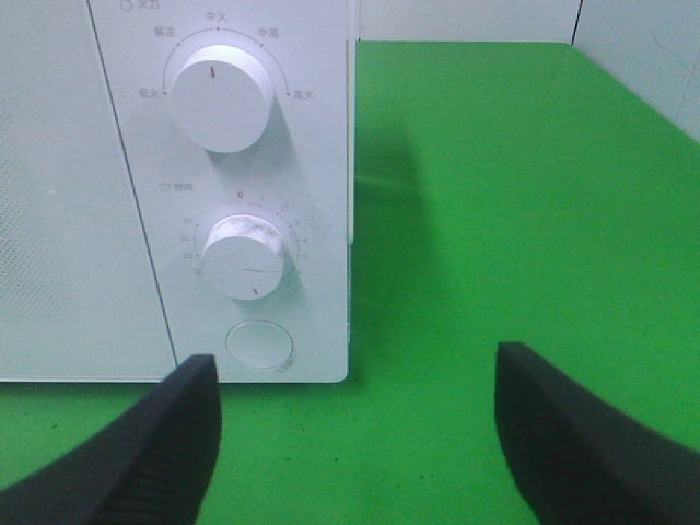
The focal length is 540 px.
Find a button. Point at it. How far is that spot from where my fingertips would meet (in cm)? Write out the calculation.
Where the fingertips would meet: pixel (352, 384), depth: about 12.0 cm
Button: pixel (260, 345), depth: about 28.7 cm
Forward = object depth - fingertip depth = 28.7 - 12.0 = 16.7 cm
Right of the fingertips: about -4.8 cm
Down from the fingertips: about 2.3 cm
Straight-line distance = sqrt(forward^2 + right^2 + down^2) = sqrt(16.7^2 + (-4.8)^2 + 2.3^2) = 17.5 cm
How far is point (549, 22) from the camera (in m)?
0.924
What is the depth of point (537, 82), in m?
0.778
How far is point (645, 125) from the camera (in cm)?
65.7
